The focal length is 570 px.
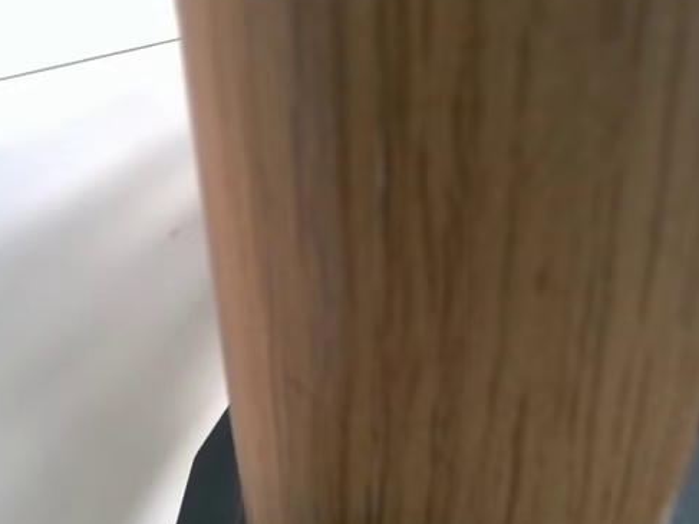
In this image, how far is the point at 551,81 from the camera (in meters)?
0.050

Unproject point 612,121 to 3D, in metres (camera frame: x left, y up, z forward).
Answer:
(-0.023, 0.013, 0.051)

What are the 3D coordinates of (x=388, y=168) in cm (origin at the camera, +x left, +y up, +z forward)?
(-0.4, 0.9, 5.2)

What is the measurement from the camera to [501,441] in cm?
6.1

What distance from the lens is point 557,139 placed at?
0.170 ft

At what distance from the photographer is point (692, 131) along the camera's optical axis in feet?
0.168

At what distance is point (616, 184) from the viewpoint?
0.053 metres

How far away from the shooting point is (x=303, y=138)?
0.052 metres

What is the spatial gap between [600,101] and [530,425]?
3.3 centimetres

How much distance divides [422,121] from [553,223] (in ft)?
0.051

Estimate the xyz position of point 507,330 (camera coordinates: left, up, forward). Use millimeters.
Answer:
(-16, -7, 57)

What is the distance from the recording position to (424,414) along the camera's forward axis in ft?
0.198

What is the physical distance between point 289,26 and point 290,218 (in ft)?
0.056

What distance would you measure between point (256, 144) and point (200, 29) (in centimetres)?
1.2

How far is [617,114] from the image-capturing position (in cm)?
5.1

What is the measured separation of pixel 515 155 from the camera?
5.2 cm

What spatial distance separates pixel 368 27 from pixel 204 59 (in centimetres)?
1.6
